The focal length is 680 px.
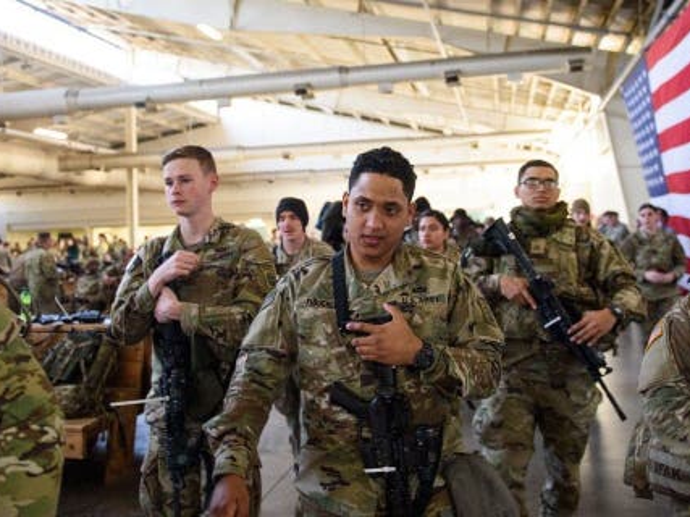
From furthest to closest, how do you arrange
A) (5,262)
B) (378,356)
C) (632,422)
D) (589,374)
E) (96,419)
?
(5,262) > (632,422) > (96,419) > (589,374) > (378,356)

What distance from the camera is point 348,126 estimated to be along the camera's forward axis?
23.2 m

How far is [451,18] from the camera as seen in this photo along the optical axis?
30.9 feet

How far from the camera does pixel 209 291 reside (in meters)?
2.69

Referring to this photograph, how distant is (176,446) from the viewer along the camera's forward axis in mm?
2534

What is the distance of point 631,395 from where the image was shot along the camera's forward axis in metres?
6.00

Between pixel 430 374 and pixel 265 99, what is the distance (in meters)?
22.3

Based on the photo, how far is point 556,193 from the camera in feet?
10.5

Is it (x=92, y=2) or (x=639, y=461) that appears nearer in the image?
(x=639, y=461)

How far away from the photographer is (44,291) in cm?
893

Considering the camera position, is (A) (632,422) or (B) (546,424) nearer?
(B) (546,424)

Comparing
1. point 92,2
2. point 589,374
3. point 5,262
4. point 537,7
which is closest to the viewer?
point 589,374

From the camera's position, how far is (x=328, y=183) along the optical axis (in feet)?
84.5

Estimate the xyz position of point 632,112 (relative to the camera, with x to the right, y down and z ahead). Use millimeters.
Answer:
(2826, -1436, 6649)

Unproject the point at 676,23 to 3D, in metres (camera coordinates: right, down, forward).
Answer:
(2.15, -1.53, 4.39)

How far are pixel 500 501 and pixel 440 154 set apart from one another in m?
21.9

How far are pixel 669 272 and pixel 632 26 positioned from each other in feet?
11.6

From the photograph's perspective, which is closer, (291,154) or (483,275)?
(483,275)

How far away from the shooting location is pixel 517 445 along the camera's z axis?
2.98m

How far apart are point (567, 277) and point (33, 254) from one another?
7908 millimetres

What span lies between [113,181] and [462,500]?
2154cm

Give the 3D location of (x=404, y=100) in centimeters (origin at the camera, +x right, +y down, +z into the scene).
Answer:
(154, -404, 1744)

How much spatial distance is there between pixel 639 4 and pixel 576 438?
246 inches
